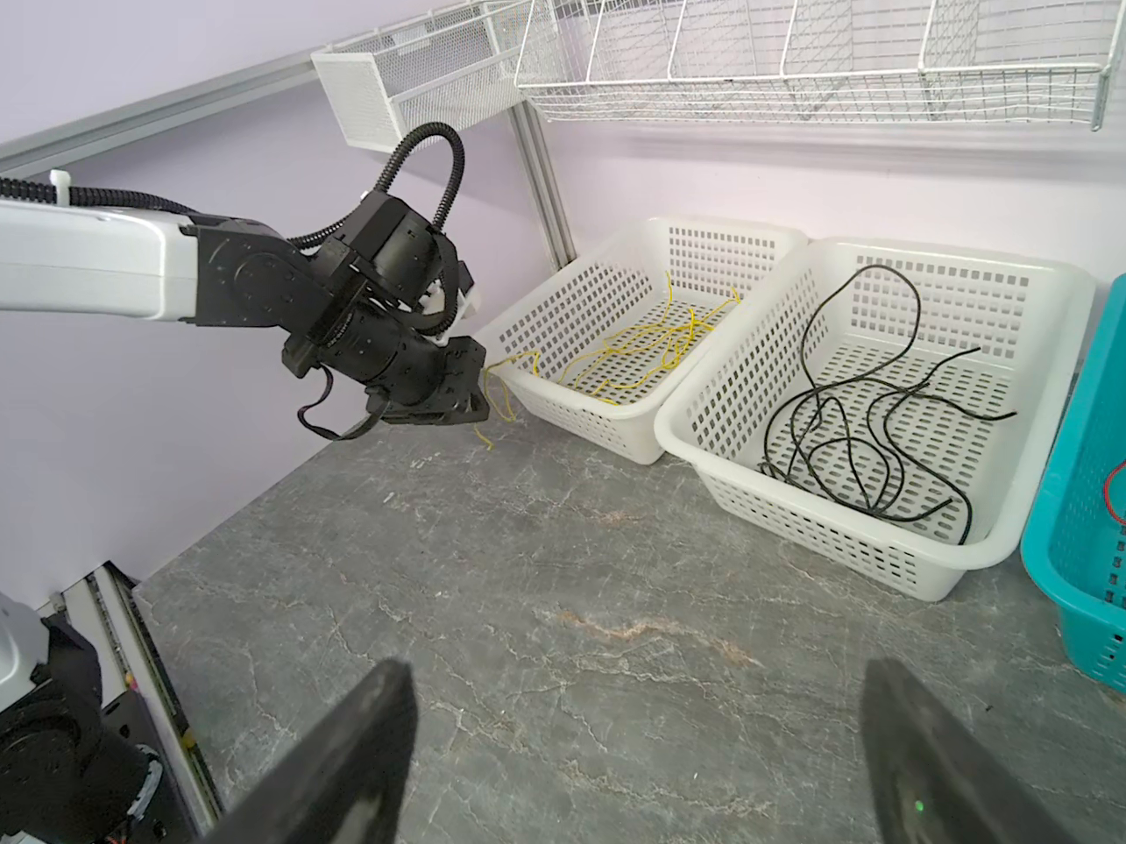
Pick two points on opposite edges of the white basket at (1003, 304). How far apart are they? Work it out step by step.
Actual size ≈ 27.4 cm
Edges: (713, 335), (1048, 450)
Size in the image = sqrt((1048 - 713)^2 + (450 - 335)^2) = 354 px
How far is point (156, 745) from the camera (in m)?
0.476
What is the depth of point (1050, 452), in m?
0.385
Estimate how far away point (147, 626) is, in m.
0.589
